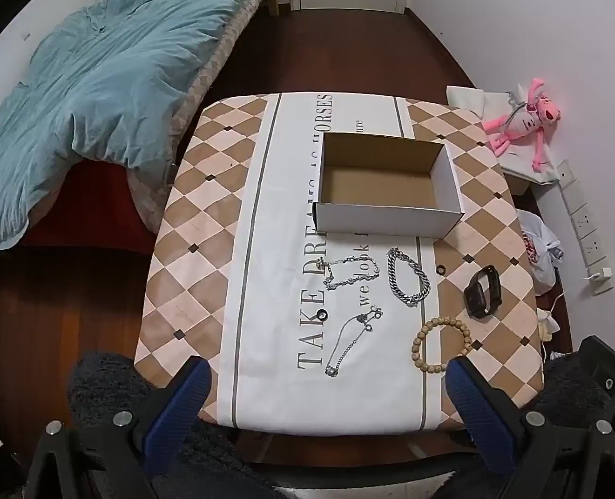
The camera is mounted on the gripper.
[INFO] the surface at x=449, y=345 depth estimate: 31.0 centimetres
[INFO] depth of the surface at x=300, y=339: 32.6 centimetres
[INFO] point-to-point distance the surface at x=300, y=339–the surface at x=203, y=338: 12.3 centimetres
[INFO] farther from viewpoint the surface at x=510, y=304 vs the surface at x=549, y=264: the surface at x=549, y=264
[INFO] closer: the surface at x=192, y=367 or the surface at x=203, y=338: the surface at x=192, y=367
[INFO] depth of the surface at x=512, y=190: 80.7 centimetres
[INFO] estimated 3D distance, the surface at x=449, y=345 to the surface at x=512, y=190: 81.2 centimetres
